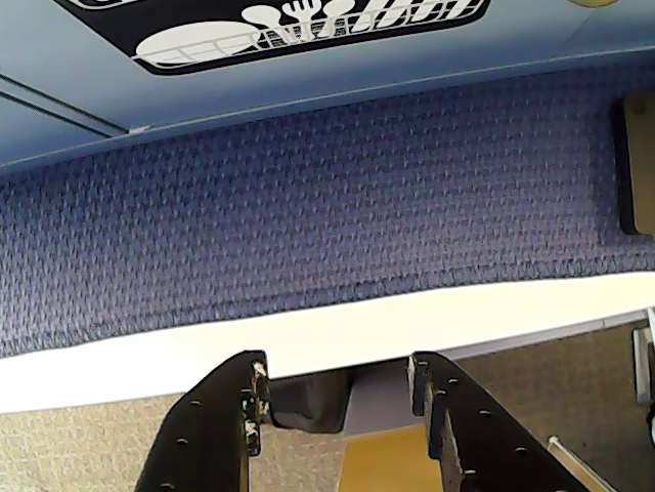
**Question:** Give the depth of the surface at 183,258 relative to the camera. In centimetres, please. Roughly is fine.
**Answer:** About 34 centimetres

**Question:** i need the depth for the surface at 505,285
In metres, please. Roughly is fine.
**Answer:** About 0.35 metres

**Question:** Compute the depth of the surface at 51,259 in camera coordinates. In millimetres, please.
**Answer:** About 348 millimetres

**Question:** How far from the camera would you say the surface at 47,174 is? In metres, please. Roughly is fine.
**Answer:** About 0.34 metres

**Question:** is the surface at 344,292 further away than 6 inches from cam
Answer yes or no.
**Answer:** Yes

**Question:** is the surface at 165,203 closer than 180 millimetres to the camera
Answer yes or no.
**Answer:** No

